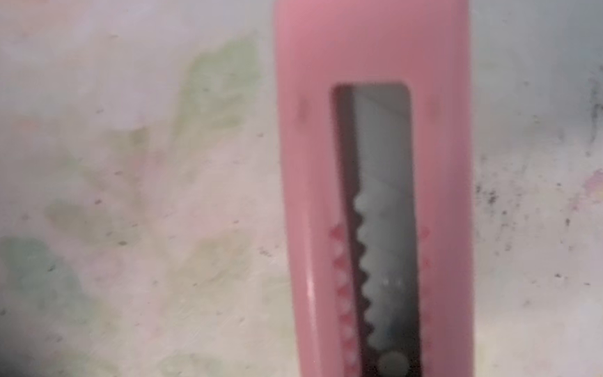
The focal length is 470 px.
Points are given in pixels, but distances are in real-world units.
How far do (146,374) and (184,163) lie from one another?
3.75 inches

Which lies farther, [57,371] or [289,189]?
[57,371]

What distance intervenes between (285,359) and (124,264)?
8.1 centimetres

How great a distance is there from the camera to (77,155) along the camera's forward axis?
0.222m

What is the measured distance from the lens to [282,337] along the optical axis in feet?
0.669

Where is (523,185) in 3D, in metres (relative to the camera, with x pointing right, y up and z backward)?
(0.083, 0.001, -0.163)

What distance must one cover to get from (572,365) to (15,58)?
256mm

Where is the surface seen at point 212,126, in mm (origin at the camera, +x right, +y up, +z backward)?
(-33, 22, -200)

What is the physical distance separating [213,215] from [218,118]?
3.7 cm

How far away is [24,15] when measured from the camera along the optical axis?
0.220 metres

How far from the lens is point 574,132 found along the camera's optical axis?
15.5 centimetres

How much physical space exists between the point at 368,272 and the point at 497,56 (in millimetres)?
125

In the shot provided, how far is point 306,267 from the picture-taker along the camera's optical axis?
2.65 inches

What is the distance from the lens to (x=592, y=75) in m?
0.151

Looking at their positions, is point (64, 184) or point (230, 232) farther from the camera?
point (64, 184)

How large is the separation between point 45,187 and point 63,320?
0.058 m

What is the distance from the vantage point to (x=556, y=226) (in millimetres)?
161

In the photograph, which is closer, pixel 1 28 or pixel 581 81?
pixel 581 81

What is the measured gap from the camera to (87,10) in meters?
0.211

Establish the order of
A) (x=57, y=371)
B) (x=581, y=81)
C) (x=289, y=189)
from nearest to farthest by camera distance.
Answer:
1. (x=289, y=189)
2. (x=581, y=81)
3. (x=57, y=371)

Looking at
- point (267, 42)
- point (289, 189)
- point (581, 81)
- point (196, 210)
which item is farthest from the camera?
point (196, 210)

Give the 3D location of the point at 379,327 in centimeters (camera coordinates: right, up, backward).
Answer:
(1.2, -1.9, -6.7)

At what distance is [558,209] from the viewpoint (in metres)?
0.160
